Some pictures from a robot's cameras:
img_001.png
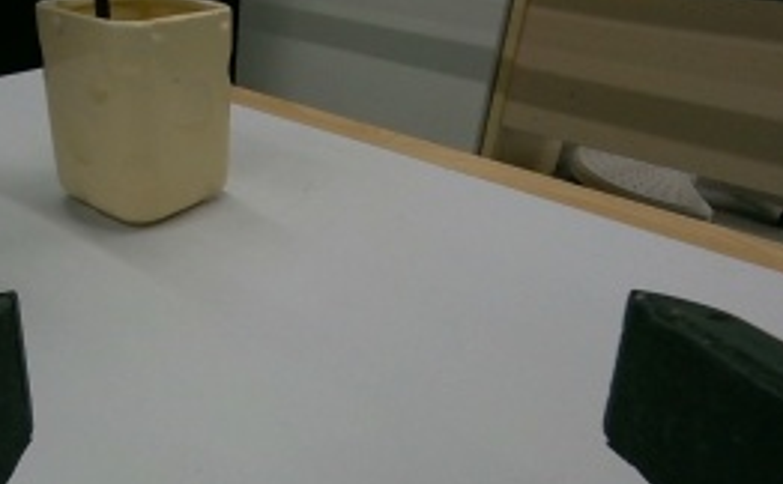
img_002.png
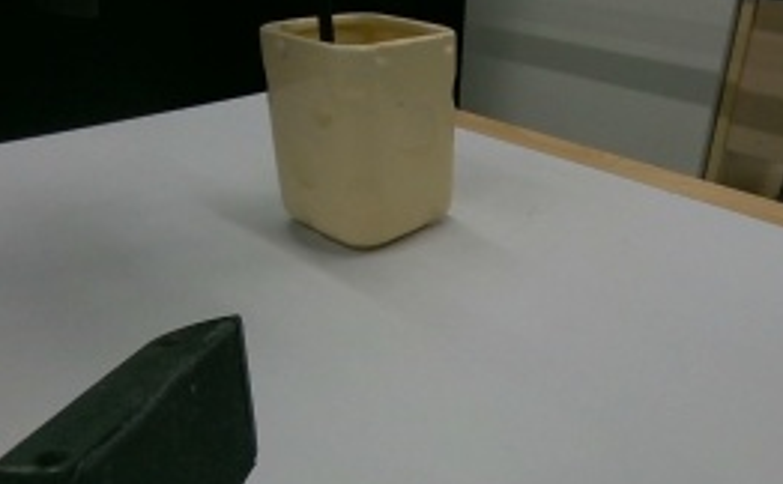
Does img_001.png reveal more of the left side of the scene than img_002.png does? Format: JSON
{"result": "no"}

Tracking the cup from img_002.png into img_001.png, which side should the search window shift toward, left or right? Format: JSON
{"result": "left"}

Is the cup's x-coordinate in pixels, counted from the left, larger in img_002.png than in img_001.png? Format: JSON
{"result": "yes"}

